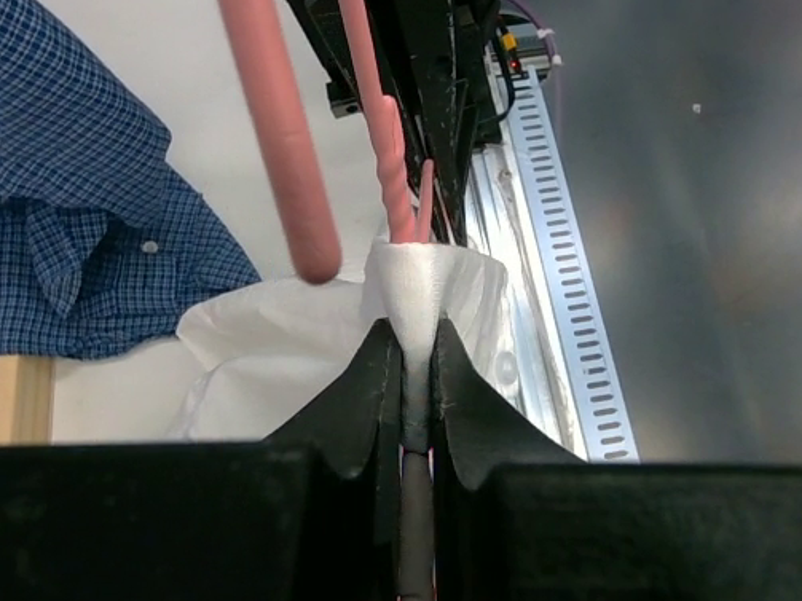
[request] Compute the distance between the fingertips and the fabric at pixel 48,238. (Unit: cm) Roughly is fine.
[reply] 42
